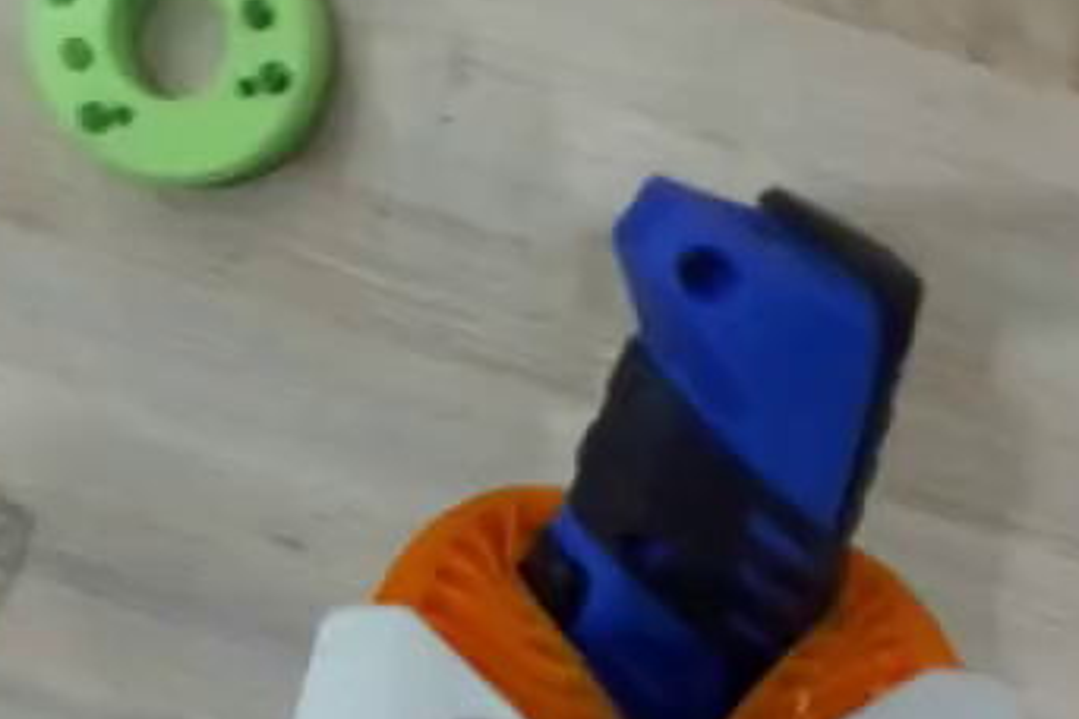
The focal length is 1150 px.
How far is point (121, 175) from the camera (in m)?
0.374
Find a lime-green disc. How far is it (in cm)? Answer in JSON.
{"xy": [209, 137], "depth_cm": 35.2}
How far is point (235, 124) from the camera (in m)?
0.351
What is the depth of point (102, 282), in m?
0.379
